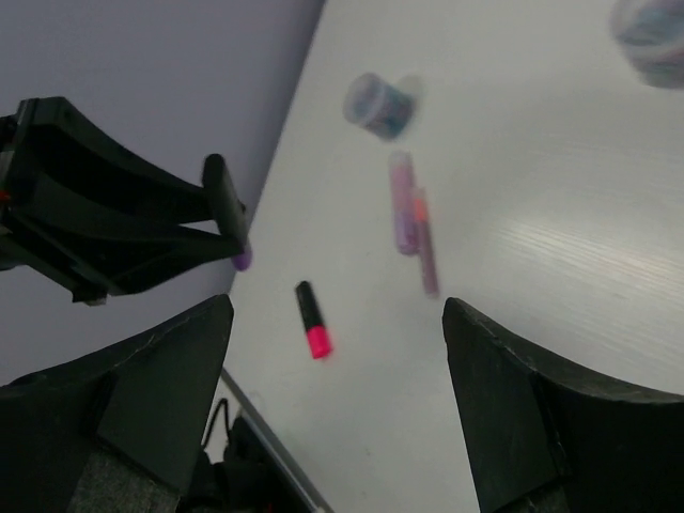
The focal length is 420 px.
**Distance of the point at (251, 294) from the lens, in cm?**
About 66.5 cm from the camera.

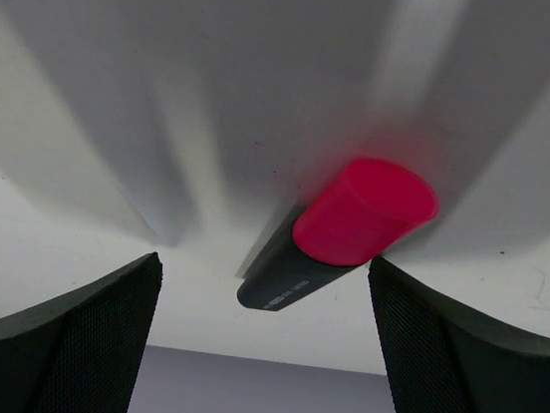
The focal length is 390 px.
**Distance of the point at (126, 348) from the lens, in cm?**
About 11.6 cm from the camera.

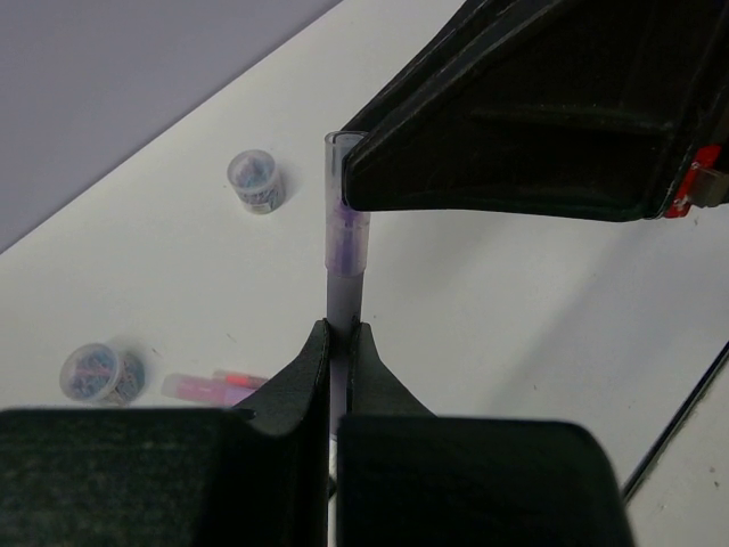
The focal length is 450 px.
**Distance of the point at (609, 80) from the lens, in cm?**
About 10.5 cm from the camera.

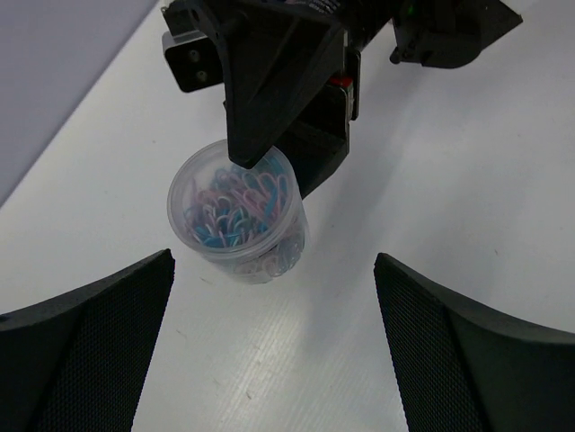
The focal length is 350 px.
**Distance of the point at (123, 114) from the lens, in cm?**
About 49.9 cm from the camera.

